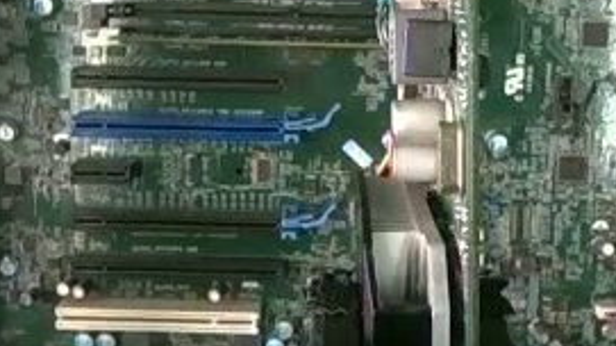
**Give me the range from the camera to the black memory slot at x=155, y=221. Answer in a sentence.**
It's roughly 38.3 cm from the lens.

